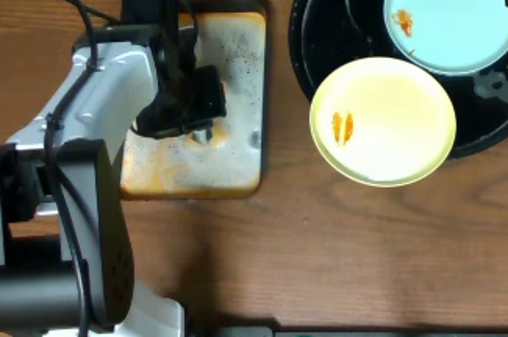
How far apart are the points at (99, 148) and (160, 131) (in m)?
0.368
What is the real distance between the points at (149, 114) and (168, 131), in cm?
3.0
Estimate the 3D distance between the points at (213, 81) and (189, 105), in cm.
4.5
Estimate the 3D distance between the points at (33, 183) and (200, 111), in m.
0.339
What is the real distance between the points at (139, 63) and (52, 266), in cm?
20.9
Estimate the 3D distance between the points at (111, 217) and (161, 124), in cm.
35.2
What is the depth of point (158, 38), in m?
0.675
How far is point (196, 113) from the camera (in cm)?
82.4
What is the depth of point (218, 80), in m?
0.831
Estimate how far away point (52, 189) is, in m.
0.492
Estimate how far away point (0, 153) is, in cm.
47.0
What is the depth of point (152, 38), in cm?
65.4
